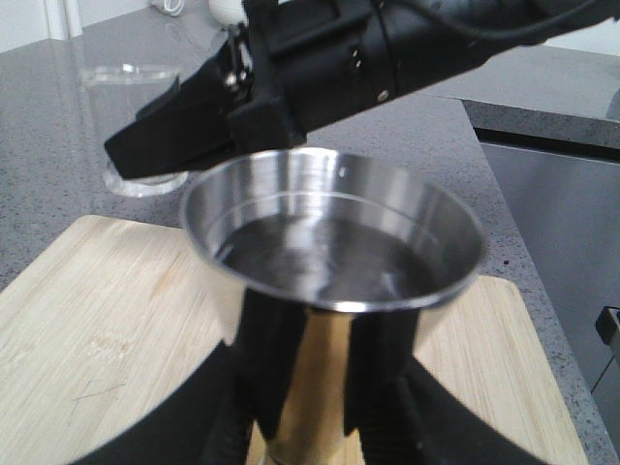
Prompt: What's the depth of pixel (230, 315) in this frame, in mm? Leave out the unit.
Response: 71

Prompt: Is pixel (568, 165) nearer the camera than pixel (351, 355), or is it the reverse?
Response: pixel (351, 355)

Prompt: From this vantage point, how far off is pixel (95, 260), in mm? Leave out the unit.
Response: 274

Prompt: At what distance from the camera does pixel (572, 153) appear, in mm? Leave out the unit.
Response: 722

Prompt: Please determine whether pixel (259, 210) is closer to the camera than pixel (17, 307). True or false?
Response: True

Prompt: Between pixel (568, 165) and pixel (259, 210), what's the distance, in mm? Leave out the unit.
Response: 749

